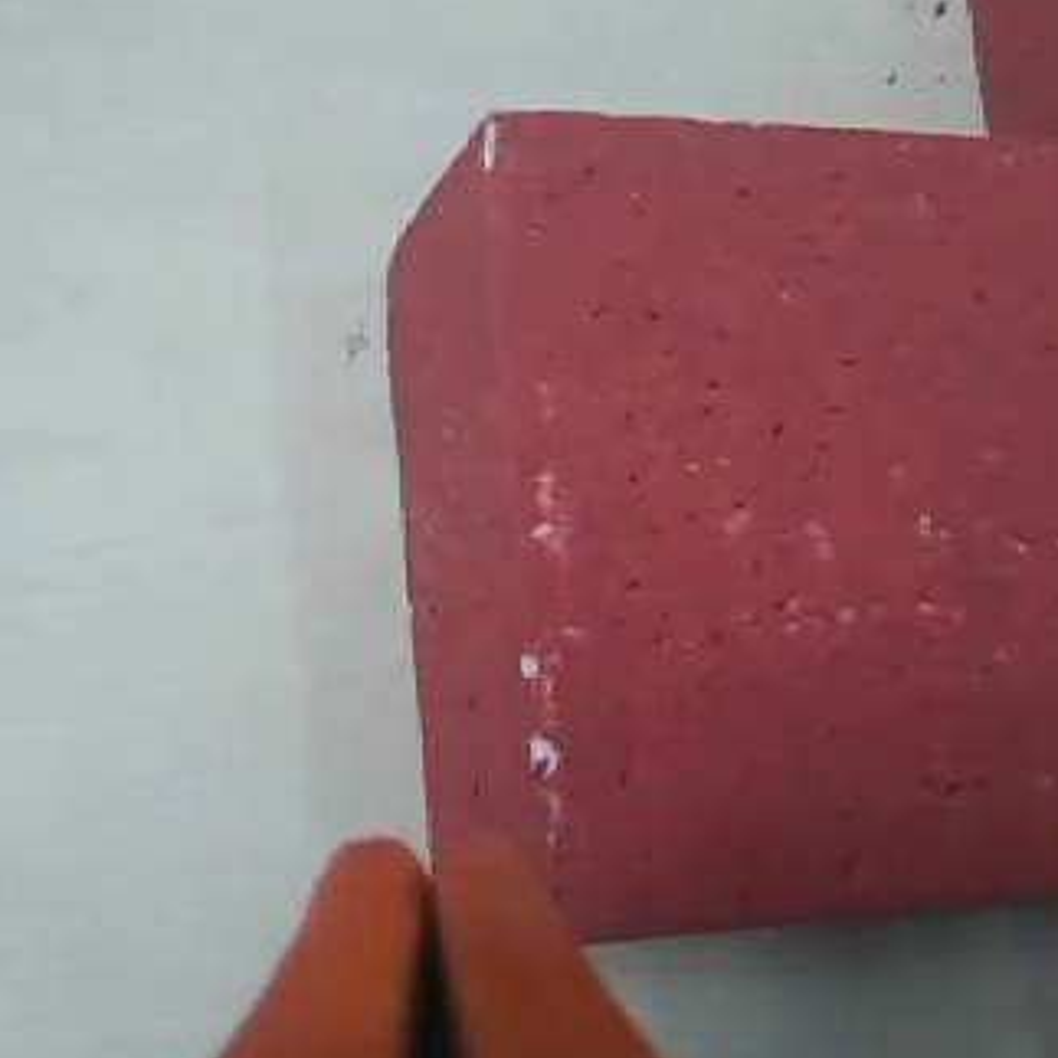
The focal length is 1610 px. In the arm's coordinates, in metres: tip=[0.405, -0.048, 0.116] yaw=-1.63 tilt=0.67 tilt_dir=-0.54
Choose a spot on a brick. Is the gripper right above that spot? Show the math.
Brick: pixel (879, 489)
Where the gripper would land: (120, 933)
Error right in the image ≈ 0.099 m
Error up in the image ≈ 0.064 m
Image right, in the arm's axes = (cos(yaw), sin(yaw)) = (cos(-1.63), sin(-1.63)) = (-0.059, -0.998)
Image up, in the arm's axes = (-sin(yaw), cos(yaw)) = (0.998, -0.059)
Move = error right * image right + error up * image up = 0.099 * (-0.059, -0.998) + 0.064 * (0.998, -0.059) = (0.058, -0.103) m
Goal = tip + move = (0.405, -0.048) + (0.058, -0.103) = (0.463, -0.151) m
Length of the move = sqrt(0.058^2 + (-0.103)^2) = 0.118 m
Lined up (within 0.02 m)? 0.118 >= 0.02, so no
